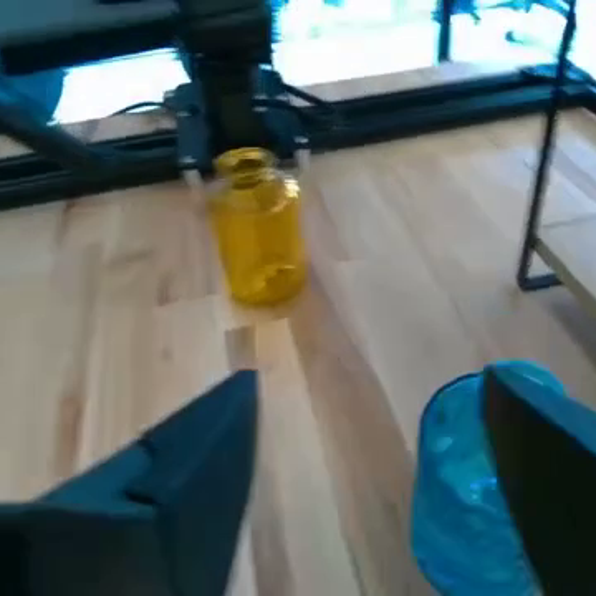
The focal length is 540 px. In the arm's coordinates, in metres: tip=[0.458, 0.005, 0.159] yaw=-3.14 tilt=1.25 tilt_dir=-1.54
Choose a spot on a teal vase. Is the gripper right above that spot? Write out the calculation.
Teal vase: at (477, 472)
Going straight down, the gripper lands: below the picture
Offset right in the picture ≈ 0.036 m
Offset up in the picture ≈ 0.031 m
Picture right, in the arm's axes = (cos(yaw), sin(yaw)) = (cos(-3.14), sin(-3.14)) = (-1.000, -0.002)
Picture up, in the arm's axes = (-sin(yaw), cos(yaw)) = (0.002, -1.000)
Move = offset right × picture right + offset up × picture up = 0.036 × (-1.000, -0.002) + 0.031 × (0.002, -1.000) = (-0.036, -0.031) m
New position = tip + move = (0.458, 0.005) + (-0.036, -0.031) = (0.422, -0.026) m
Distance to move = √((-0.036)² + (-0.031)²) = 0.048 m
Lined up (within 0.02 m)? 0.048 ≥ 0.02, so no
